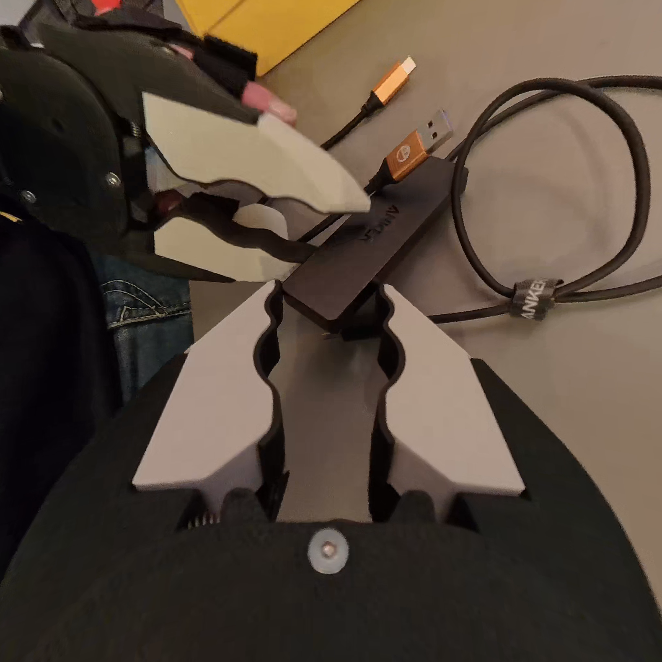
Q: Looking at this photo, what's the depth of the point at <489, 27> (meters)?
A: The camera is 0.190 m from the point at <489, 27>.
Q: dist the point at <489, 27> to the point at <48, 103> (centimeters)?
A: 22.6 cm or so.
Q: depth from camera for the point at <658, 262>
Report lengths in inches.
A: 5.2 in or so.
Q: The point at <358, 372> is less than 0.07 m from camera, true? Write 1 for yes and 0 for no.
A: 0
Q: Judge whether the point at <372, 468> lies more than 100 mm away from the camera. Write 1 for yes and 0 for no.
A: 1
